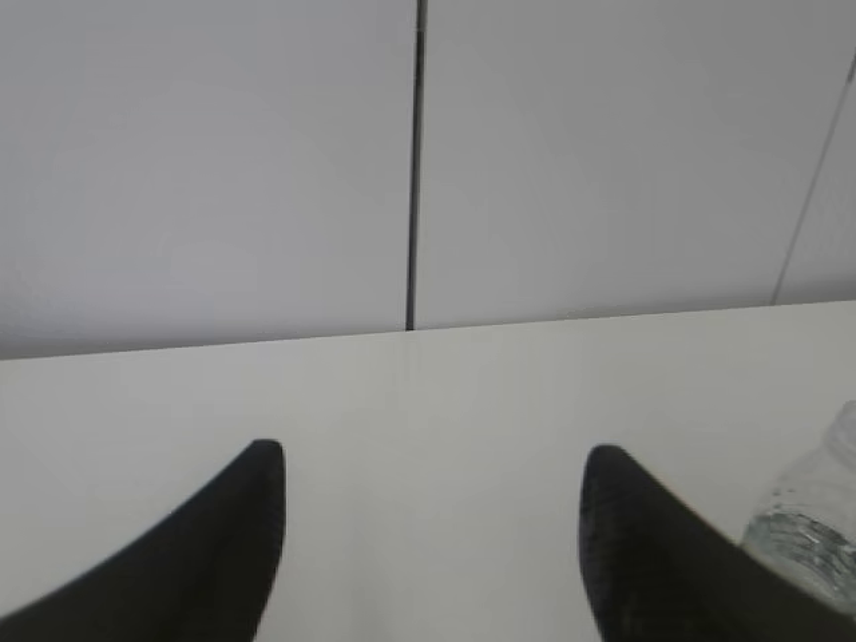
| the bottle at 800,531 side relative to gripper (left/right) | Right. |
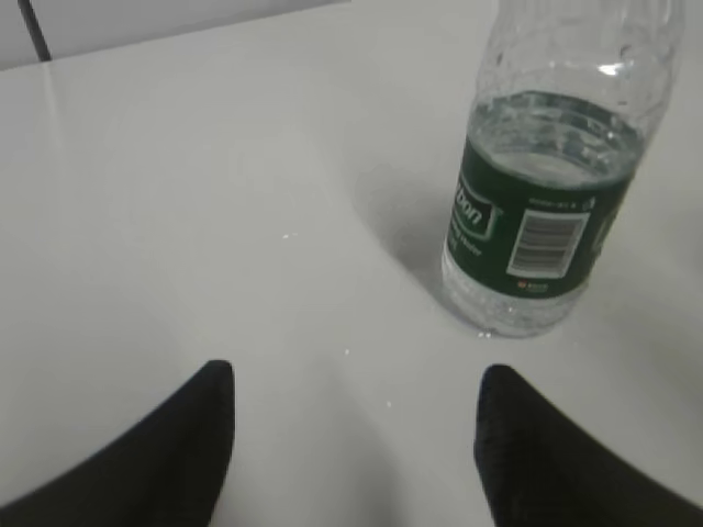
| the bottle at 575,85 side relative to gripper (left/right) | Right. |
